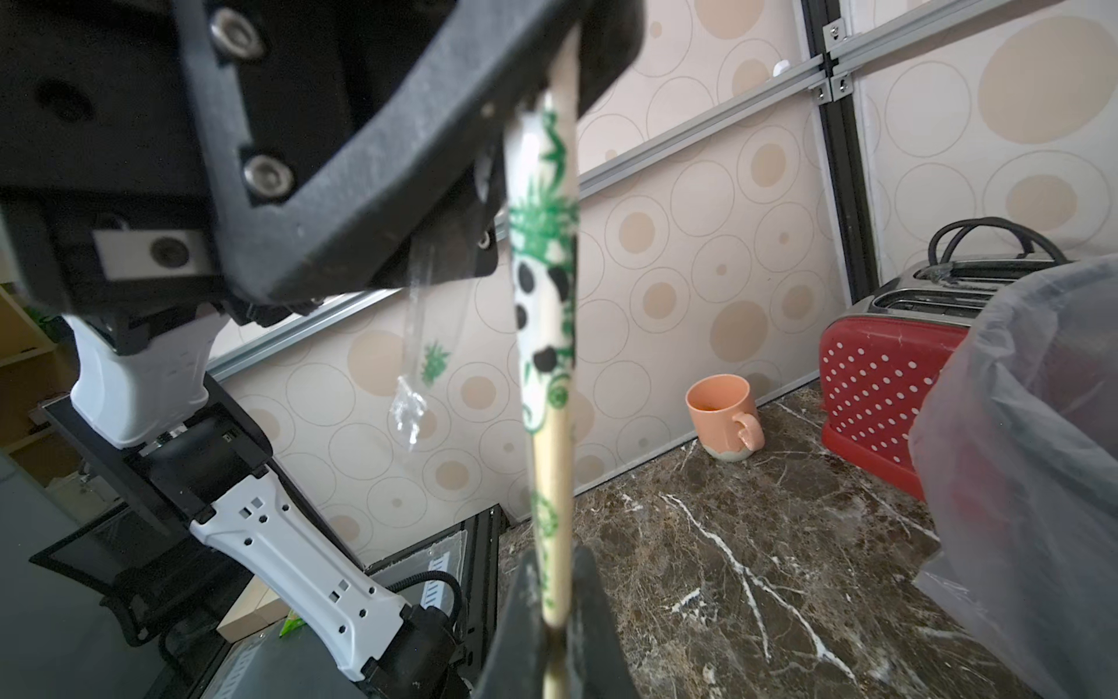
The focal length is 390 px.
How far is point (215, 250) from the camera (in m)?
0.084
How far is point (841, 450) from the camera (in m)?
0.494
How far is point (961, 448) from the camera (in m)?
0.206
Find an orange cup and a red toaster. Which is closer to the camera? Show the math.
Orange cup: pixel (724, 445), depth ≈ 55.9 cm
Red toaster: pixel (887, 345), depth ≈ 37.8 cm
Compare the depths: 37.8 < 55.9
Answer: red toaster
